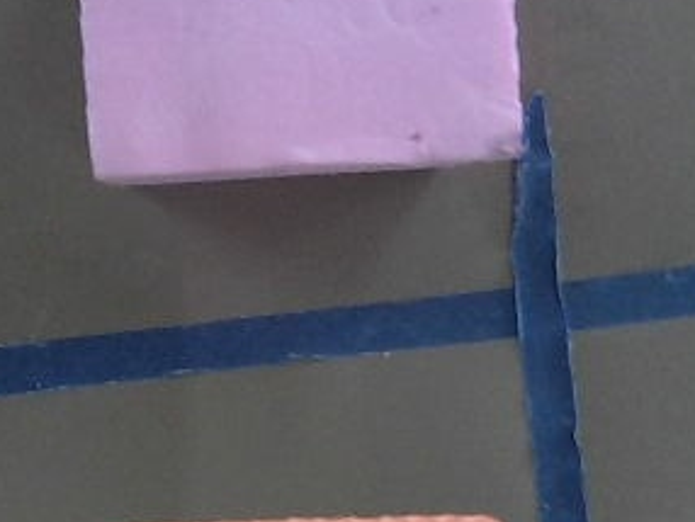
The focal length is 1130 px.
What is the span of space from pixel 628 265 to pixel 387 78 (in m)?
0.089

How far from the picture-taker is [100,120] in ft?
0.523

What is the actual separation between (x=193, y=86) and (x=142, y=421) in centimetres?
8.6

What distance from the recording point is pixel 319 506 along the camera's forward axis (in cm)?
22.8

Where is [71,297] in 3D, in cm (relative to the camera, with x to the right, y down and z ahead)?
(-5.5, 0.7, 22.0)

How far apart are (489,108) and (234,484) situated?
3.90 inches

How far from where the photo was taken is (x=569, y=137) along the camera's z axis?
23.1 cm

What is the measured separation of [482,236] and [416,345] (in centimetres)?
2.6

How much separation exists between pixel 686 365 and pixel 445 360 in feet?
0.160

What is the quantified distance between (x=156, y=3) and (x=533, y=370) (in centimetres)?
11.4

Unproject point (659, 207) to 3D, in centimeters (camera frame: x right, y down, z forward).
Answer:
(6.2, -1.1, 23.4)

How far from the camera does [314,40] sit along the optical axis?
0.537ft

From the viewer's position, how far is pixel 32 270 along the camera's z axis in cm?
21.9

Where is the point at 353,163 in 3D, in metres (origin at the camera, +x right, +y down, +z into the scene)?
(0.001, -0.014, 0.166)

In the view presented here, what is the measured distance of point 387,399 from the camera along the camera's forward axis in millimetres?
229

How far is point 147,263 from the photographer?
0.222m

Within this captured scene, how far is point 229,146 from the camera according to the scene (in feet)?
0.533

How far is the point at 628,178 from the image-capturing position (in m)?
0.233
